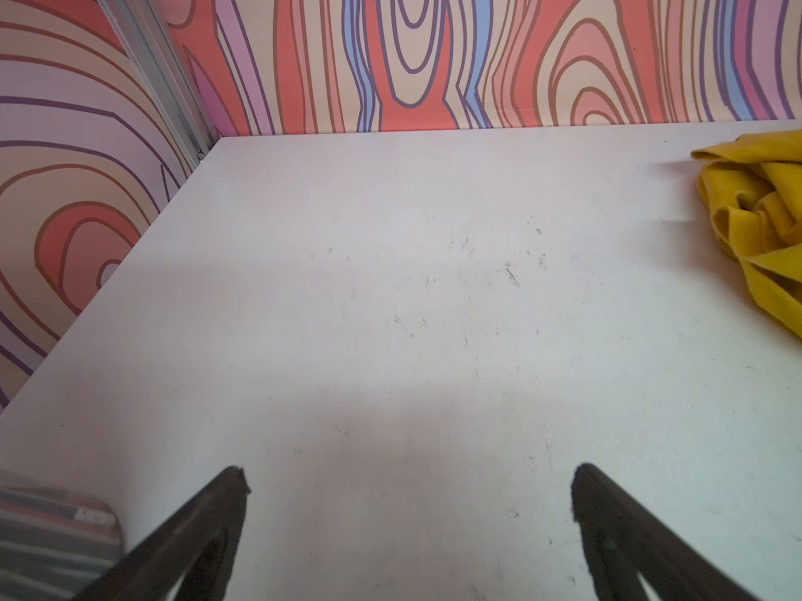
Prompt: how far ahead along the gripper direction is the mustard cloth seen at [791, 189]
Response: Approx. 14.0 centimeters.

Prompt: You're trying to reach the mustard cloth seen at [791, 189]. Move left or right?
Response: For the mustard cloth seen at [791, 189], it's right.

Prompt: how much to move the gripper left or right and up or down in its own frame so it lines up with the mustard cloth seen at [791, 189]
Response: You'd move 23.0 centimeters right and 5.1 centimeters up.

